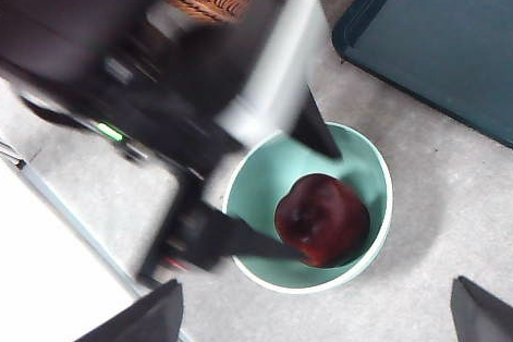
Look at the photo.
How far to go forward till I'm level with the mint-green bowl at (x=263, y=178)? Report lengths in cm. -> 24.1cm ahead.
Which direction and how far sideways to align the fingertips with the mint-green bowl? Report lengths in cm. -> I'd say 4.1cm left.
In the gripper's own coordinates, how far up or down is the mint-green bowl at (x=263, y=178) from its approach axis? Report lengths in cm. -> Shift 6.3cm down.
